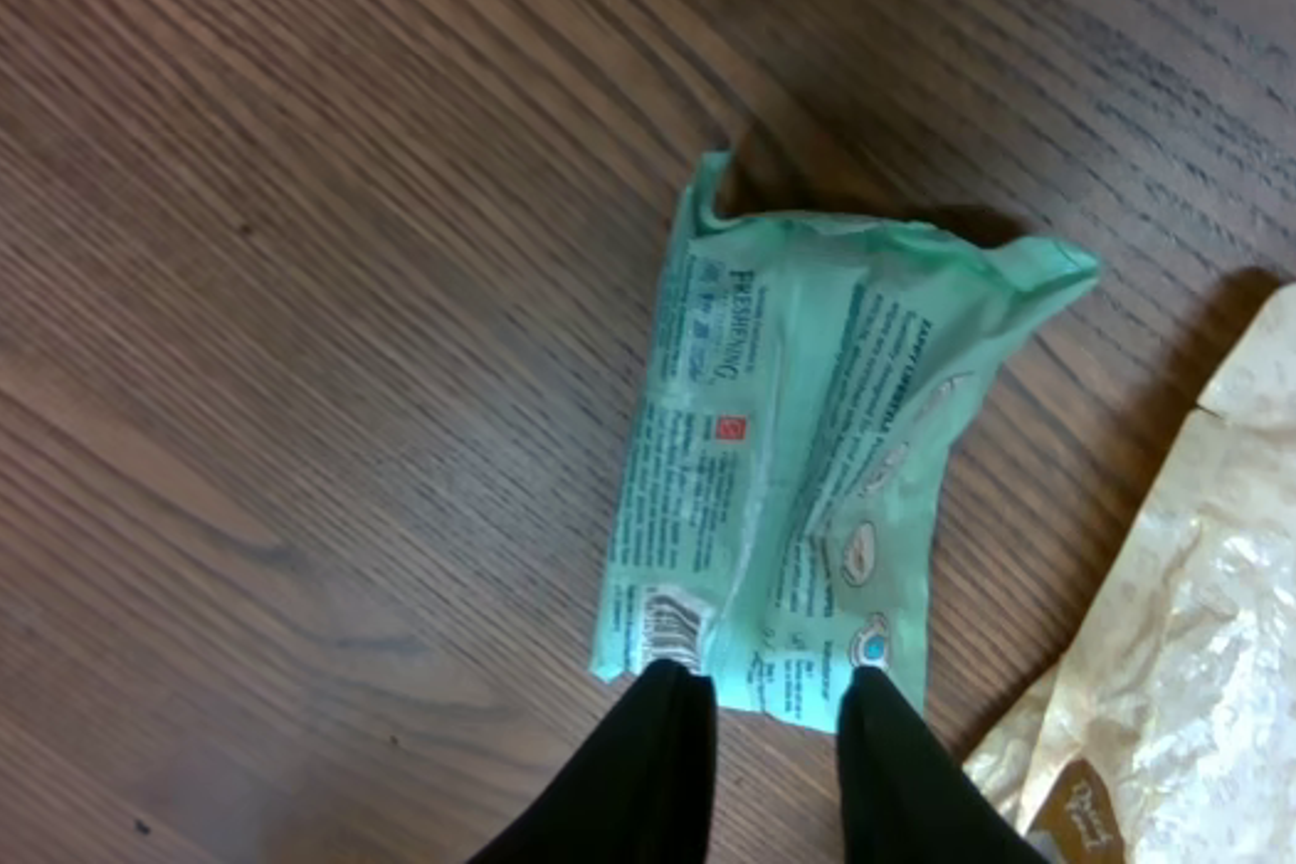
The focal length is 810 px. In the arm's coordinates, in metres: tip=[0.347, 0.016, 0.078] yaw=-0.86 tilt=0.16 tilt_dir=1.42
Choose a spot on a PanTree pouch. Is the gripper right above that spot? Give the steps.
PanTree pouch: pixel (1289, 712)
Spot straight below the gripper: (793, 514)
Offset right in the picture ≈ 0.091 m
Offset up in the picture ≈ -0.034 m
Picture right, in the arm's axes = (cos(yaw), sin(yaw)) = (cos(-0.86), sin(-0.86)) = (0.652, -0.758)
Picture up, in the arm's axes = (-sin(yaw), cos(yaw)) = (0.758, 0.652)
Move = offset right × picture right + offset up × picture up = 0.091 × (0.652, -0.758) + (-0.034) × (0.758, 0.652) = (0.034, -0.091) m
New position = tip + move = (0.347, 0.016) + (0.034, -0.091) = (0.381, -0.075) m
Distance to move = √(0.034² + (-0.091)²) = 0.097 m
Lined up (within 0.02 m)? 0.097 ≥ 0.02, so no
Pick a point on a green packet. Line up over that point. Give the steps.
Green packet: pixel (845, 322)
Spot straight below the gripper: (793, 514)
Offset right in the picture ≈ 0.007 m
Offset up in the picture ≈ 0.035 m
Picture right, in the arm's axes = (cos(yaw), sin(yaw)) = (cos(-0.86), sin(-0.86)) = (0.652, -0.758)
Picture up, in the arm's axes = (-sin(yaw), cos(yaw)) = (0.758, 0.652)
Move = offset right × picture right + offset up × picture up = 0.007 × (0.652, -0.758) + 0.035 × (0.758, 0.652) = (0.031, 0.018) m
New position = tip + move = (0.347, 0.016) + (0.031, 0.018) = (0.378, 0.034) m
Distance to move = √(0.031² + 0.018²) = 0.036 m
Lined up before moving (within 0.02 m)? 0.036 ≥ 0.02, so no
